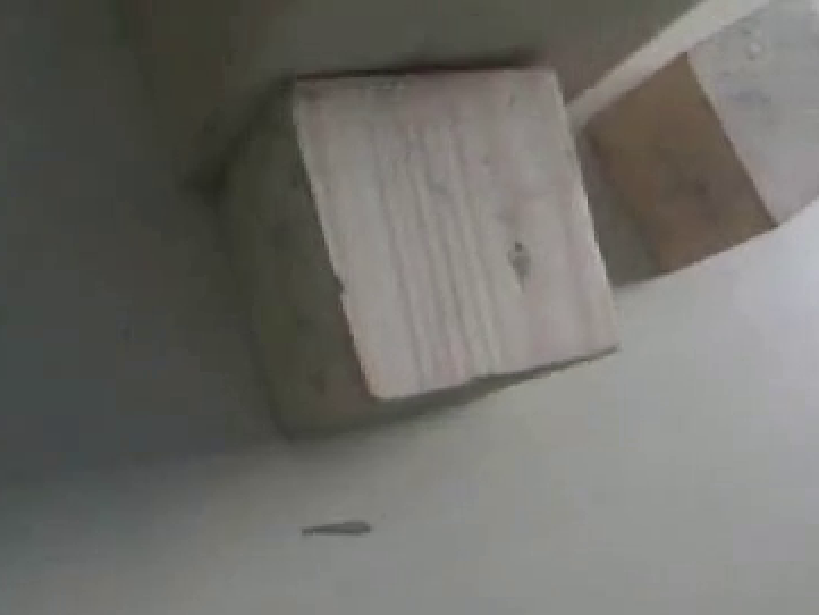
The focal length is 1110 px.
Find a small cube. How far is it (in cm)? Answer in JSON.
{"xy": [407, 218], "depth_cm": 17.8}
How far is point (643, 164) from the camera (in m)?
0.246
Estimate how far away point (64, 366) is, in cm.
19.8
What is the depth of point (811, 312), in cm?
28.4
